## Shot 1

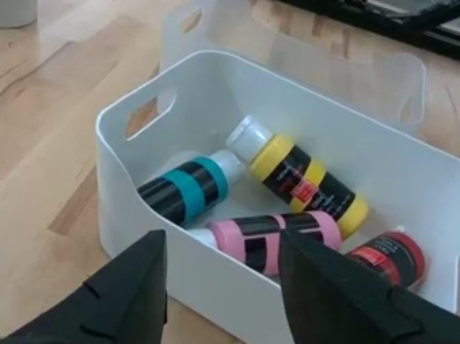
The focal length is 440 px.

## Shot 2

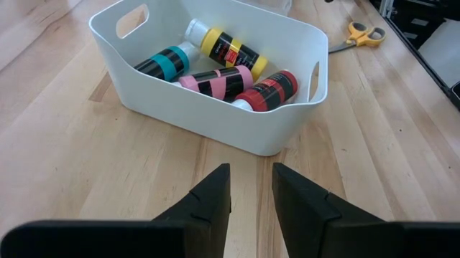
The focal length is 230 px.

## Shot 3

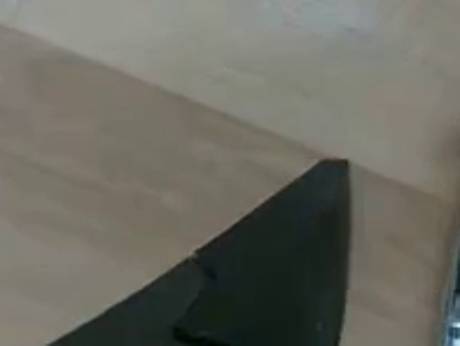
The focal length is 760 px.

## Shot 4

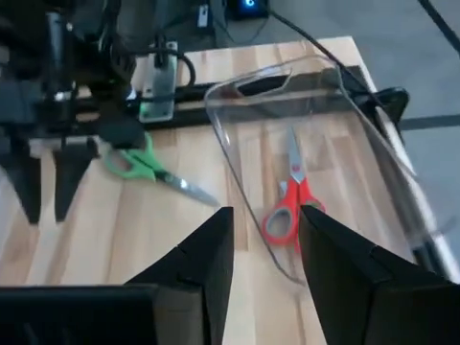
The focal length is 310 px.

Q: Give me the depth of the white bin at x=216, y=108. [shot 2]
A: Estimated at 18.6 centimeters.
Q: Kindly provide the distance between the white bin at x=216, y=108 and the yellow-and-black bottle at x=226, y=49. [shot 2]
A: They're about 10.7 centimeters apart.
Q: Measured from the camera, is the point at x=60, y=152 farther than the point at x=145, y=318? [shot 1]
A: Yes
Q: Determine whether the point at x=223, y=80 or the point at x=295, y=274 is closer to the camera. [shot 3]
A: The point at x=295, y=274 is the nearer one.
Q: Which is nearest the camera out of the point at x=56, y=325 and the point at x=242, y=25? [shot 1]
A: The point at x=56, y=325 is in front.
